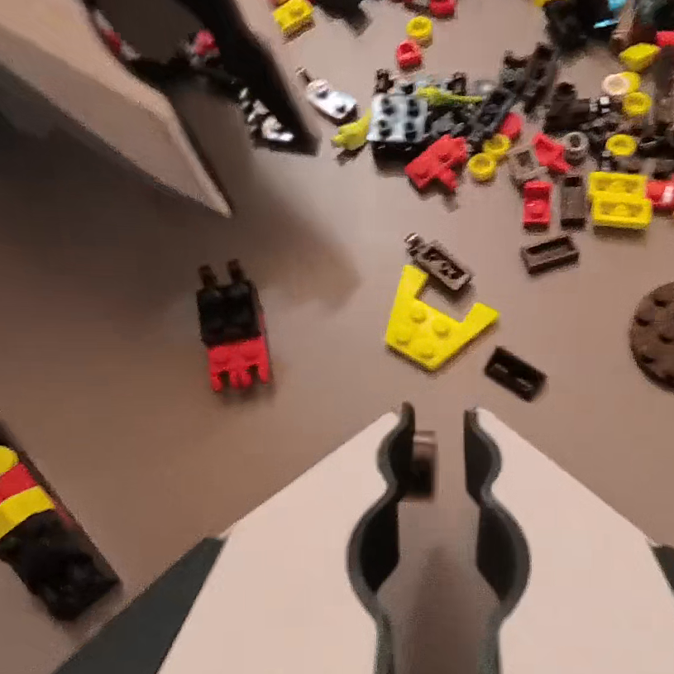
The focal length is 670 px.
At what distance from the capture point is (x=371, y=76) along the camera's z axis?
238mm

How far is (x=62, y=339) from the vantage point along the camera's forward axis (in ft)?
0.70

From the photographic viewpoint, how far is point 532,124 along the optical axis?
0.22m

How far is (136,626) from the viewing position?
0.08 metres

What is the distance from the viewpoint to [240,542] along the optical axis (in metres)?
0.09

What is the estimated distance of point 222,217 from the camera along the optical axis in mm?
224

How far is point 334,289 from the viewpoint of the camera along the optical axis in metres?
0.21
